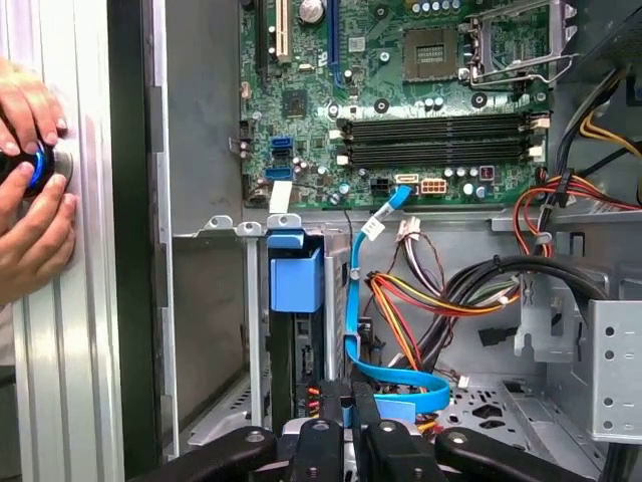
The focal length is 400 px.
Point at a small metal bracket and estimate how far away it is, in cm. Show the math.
Pixel: (614, 320)
Edges: (615, 301), (615, 442)
Apparent size = 442 - 301 = 141 px
True size ≈ 5.9 cm
Depth = focal length · true size / apparent size = 400 · 5.9 / 141 = 16.7 cm
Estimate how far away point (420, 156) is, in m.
0.31
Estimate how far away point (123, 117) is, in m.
0.19
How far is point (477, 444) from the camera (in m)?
0.10
